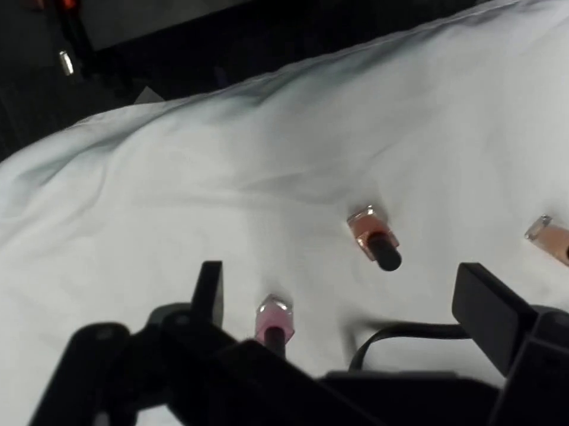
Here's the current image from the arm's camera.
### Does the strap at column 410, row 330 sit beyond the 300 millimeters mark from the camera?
yep

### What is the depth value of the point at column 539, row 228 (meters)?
0.39 meters

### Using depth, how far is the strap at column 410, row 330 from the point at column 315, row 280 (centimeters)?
10 centimeters

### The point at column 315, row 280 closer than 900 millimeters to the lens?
yep

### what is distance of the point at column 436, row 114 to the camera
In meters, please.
0.36 meters

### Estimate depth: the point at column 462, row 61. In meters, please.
0.35 meters

